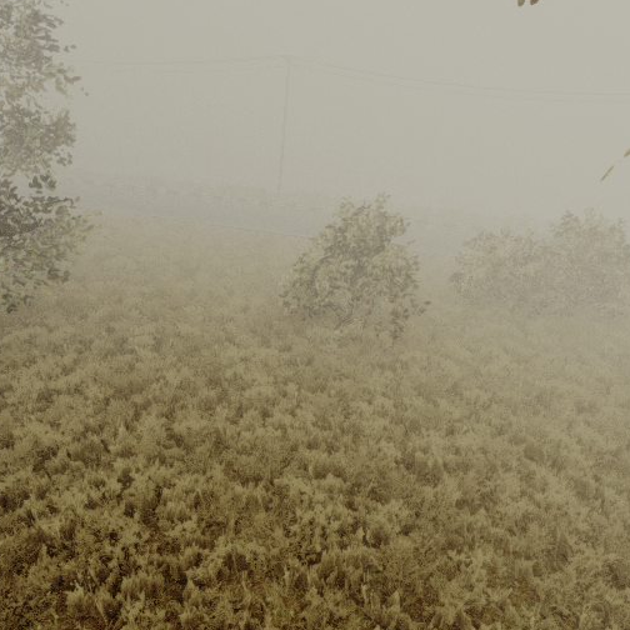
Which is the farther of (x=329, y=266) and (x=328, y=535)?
(x=329, y=266)

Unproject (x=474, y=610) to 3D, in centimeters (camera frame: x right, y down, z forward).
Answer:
(187, 345, 462)

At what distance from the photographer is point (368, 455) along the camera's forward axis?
6.17m

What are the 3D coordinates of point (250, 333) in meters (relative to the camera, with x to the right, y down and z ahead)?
(-1.64, 0.47, 10.34)

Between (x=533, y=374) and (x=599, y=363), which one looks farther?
(x=599, y=363)

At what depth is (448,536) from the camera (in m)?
5.51

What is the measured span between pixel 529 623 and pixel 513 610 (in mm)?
243

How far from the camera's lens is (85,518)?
16.3 feet

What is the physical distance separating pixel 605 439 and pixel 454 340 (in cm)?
452

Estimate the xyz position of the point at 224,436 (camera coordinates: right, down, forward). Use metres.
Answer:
(-1.53, 2.07, 6.81)

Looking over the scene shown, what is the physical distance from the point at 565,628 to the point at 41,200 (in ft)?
36.2

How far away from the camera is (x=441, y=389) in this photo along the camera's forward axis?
8357mm

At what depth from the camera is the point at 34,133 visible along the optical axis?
9328 millimetres

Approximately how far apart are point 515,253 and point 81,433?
1352 cm

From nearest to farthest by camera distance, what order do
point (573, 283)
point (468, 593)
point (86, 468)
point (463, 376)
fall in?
point (468, 593)
point (86, 468)
point (463, 376)
point (573, 283)

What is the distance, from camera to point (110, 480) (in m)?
5.55

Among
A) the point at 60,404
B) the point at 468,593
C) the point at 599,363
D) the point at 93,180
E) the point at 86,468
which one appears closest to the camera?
the point at 468,593

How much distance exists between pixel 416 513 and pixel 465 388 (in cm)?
377

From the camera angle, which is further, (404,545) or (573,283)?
(573,283)

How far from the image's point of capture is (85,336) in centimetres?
960
